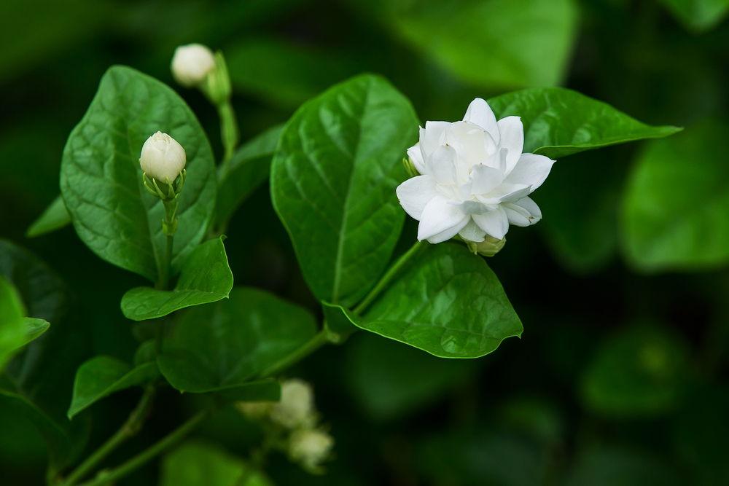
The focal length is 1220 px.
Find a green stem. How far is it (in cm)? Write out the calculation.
Pixel: (387, 277)
Edges: (355, 313), (420, 242)
Span in pixels = sqrt((420 - 355)**2 + (313 - 242)**2) = 96 px
Real span ~ 2.5 cm
Depth = focal length * real span / span in pixels = 1220 * 2.5 / 96 = 31.8 cm
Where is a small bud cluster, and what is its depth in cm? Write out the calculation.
Pixel: (294, 425)
Edges: (277, 401), (322, 470)
Span in pixels = sqrt((322 - 277)**2 + (470 - 401)**2) = 82 px
Real span ~ 2.7 cm
Depth = focal length * real span / span in pixels = 1220 * 2.7 / 82 = 40.2 cm
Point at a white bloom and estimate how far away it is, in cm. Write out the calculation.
Pixel: (472, 178)
Edges: (408, 213), (542, 156)
Span in pixels = sqrt((542 - 408)**2 + (213 - 156)**2) = 146 px
Real span ~ 3.5 cm
Depth = focal length * real span / span in pixels = 1220 * 3.5 / 146 = 29.2 cm
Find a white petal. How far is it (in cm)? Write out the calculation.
Pixel: (511, 139)
Edges: (510, 116), (510, 170)
Span in pixels = 170 - 116 = 54 px
Real span ~ 1.3 cm
Depth = focal length * real span / span in pixels = 1220 * 1.3 / 54 = 29.4 cm
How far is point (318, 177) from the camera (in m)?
0.329
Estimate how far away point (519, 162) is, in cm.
29.5
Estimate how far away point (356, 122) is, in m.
0.336
